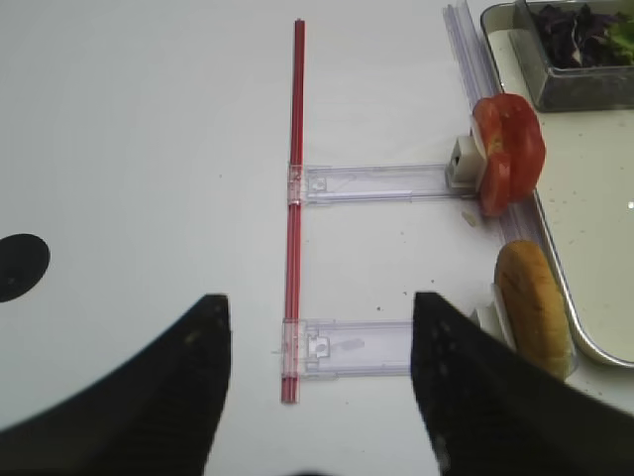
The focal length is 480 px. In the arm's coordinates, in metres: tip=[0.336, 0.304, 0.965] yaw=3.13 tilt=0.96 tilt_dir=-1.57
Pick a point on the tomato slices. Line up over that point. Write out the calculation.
Tomato slices: at (508, 155)
Where the gripper would land: (324, 452)
Gap right in the image ~ 0.132 m
Gap up in the image ~ 0.180 m
Image right, in the arm's axes = (cos(yaw), sin(yaw)) = (cos(3.13), sin(3.13)) = (-1.000, 0.012)
Image up, in the arm's axes = (-sin(yaw), cos(yaw)) = (-0.012, -1.000)
Move = gap right * image right + gap up * image up = 0.132 * (-1.000, 0.012) + 0.180 * (-0.012, -1.000) = (-0.134, -0.178) m
Goal = tip + move = (0.336, 0.304) + (-0.134, -0.178) = (0.202, 0.126) m
Length of the move = sqrt((-0.134)**2 + (-0.178)**2) = 0.223 m
Already lined up (within 0.02 m)? 0.223 >= 0.02, so no
